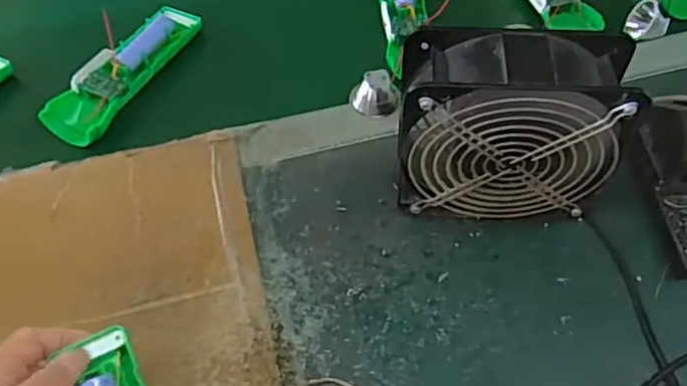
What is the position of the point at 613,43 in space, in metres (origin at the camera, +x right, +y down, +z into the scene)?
(0.164, -0.091, 0.365)

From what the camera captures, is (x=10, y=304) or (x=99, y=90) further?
(x=99, y=90)

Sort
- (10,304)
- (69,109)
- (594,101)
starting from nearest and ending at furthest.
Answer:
(594,101) → (10,304) → (69,109)

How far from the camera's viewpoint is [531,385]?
401mm

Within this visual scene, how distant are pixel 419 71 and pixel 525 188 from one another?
112 mm

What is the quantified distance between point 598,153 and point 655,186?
9.3cm

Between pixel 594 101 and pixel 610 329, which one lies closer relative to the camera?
pixel 594 101

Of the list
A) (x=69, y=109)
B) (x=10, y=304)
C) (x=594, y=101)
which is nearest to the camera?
(x=594, y=101)

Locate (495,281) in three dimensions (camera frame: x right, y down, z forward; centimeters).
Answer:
(10.8, 6.2, 43.9)

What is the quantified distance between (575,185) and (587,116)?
7.2cm

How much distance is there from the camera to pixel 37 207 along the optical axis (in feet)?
1.570

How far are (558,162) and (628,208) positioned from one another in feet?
0.324

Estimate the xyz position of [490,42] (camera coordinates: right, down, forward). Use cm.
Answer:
(8.7, -8.9, 36.1)

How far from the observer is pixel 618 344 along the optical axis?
0.407 meters

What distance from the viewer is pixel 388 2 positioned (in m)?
0.550

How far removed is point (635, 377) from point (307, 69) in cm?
65.1

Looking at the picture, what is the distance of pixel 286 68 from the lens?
36.41 inches

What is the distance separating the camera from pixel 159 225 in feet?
1.559

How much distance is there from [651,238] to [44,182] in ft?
1.468

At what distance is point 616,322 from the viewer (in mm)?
417

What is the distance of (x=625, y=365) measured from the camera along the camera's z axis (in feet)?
1.311

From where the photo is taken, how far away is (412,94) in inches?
13.97

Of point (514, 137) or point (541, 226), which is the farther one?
point (541, 226)
